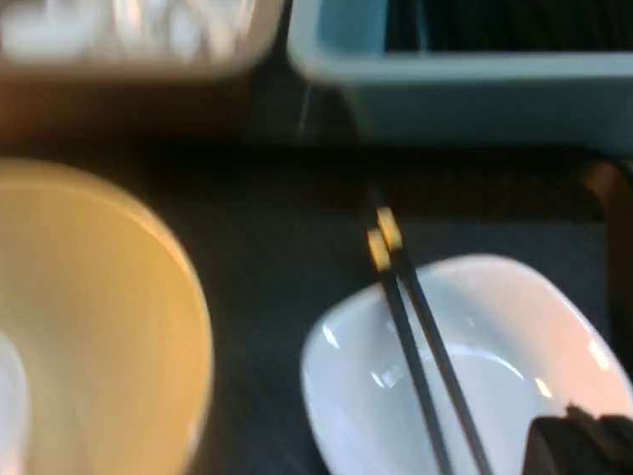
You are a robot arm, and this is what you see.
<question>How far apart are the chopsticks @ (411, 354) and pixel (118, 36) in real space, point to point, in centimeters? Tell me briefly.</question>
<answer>The actual distance between the chopsticks @ (411, 354) and pixel (118, 36) is close to 28.6 centimeters.</answer>
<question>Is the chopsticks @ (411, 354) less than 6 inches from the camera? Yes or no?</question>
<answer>No</answer>
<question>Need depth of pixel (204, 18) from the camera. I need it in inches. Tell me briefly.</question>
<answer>From where the picture was taken, pixel (204, 18) is about 18.7 inches away.</answer>
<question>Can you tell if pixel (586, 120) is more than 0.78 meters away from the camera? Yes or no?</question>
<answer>No</answer>
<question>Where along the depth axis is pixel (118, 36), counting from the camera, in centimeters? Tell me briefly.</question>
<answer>The estimated depth of pixel (118, 36) from the camera is 48.8 centimeters.</answer>
